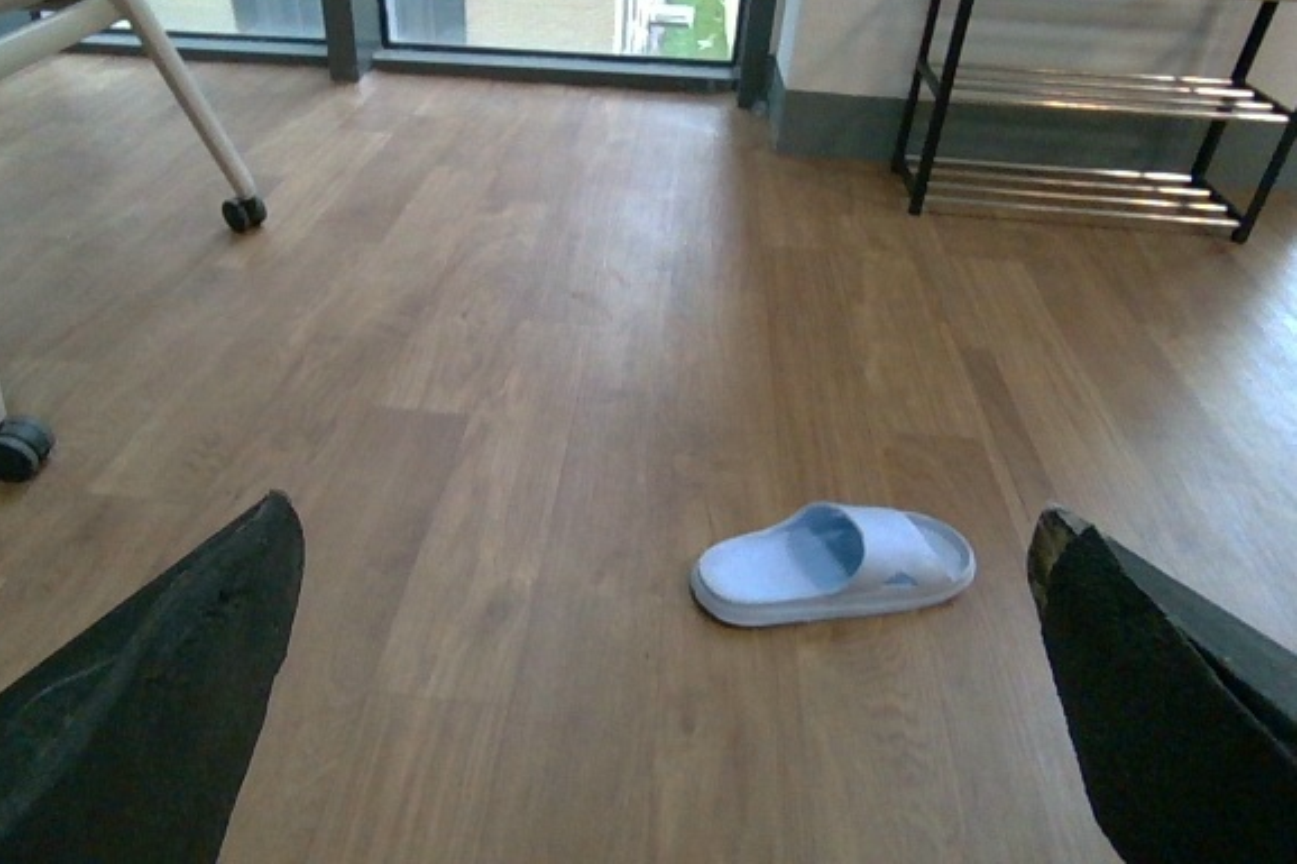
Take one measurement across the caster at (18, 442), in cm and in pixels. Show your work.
True size ≈ 6.1 cm
Endpoints: (0, 480), (30, 419)
Apparent size = √((30 − 0)² + (480 − 419)²) = 68 px
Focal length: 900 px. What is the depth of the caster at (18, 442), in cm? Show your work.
Distance from the camera = focal length × true size ÷ apparent size = 900 × 6.1 ÷ 68 = 80.7 cm
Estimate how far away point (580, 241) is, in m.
1.301
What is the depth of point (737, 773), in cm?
60.8
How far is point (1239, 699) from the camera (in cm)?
7.0
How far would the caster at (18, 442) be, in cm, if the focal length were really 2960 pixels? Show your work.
Distance from the camera = focal length × true size ÷ apparent size = 2960 × 6.1 ÷ 68 = 265.5 cm
